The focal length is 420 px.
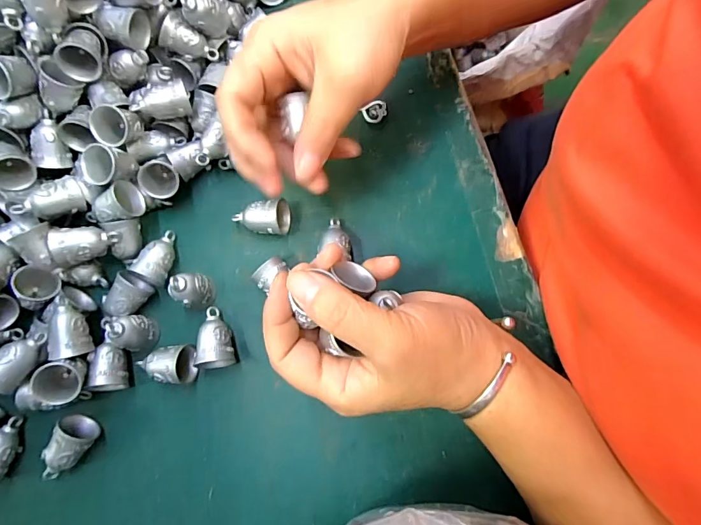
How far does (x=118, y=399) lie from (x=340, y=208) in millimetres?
193

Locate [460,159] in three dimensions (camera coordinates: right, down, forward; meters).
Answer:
(0.077, -0.073, 0.297)

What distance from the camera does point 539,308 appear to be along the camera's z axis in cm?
27.0

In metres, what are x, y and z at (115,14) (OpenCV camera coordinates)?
(-0.149, -0.157, 0.267)

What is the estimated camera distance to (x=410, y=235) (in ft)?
0.936

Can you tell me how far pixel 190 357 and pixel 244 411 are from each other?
49 millimetres

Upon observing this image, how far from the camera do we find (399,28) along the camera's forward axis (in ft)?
0.724

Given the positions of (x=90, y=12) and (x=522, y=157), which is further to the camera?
(x=522, y=157)

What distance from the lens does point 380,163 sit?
0.989 feet

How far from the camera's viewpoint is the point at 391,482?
25.3 cm

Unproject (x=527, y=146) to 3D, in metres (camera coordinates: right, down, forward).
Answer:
(0.163, -0.107, 0.389)

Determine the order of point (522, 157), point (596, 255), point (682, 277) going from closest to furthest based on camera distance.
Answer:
1. point (682, 277)
2. point (596, 255)
3. point (522, 157)

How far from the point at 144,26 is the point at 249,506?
317 mm

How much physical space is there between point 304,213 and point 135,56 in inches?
5.94

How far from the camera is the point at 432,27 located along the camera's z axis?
0.804 feet

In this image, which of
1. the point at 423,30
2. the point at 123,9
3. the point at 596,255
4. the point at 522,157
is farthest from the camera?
the point at 522,157

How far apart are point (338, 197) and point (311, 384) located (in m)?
0.144

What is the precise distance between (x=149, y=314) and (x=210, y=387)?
67 mm

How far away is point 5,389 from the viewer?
24.5 cm

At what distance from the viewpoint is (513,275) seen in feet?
0.905

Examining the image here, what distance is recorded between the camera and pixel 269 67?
20.8 cm

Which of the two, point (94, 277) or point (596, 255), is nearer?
point (596, 255)

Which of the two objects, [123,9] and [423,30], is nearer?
[423,30]
